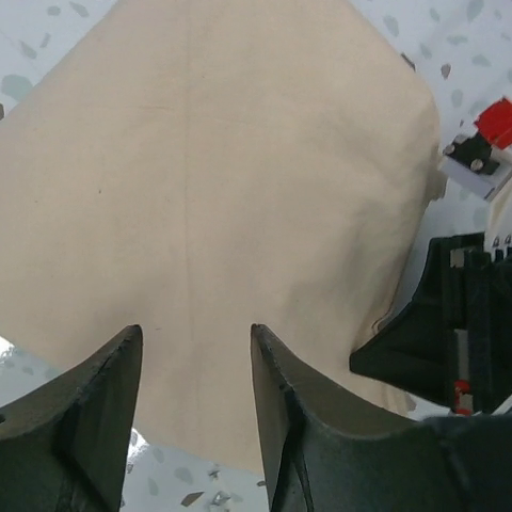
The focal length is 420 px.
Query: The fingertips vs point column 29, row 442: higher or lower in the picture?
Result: higher
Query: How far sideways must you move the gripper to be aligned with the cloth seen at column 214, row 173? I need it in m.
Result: 0.005 right
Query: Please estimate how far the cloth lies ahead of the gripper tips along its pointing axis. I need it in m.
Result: 0.171
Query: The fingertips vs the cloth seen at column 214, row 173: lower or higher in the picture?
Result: lower
